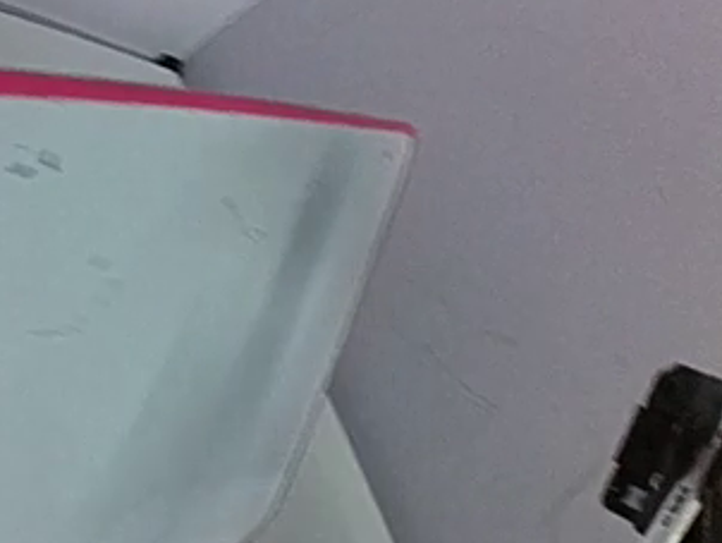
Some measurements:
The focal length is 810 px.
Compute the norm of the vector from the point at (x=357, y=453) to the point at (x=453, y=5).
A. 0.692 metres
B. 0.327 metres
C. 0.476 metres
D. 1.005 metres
C
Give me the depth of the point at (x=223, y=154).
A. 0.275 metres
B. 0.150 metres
A
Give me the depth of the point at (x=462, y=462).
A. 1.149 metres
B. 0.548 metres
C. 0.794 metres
C
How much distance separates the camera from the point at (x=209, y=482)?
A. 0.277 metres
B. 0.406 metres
B
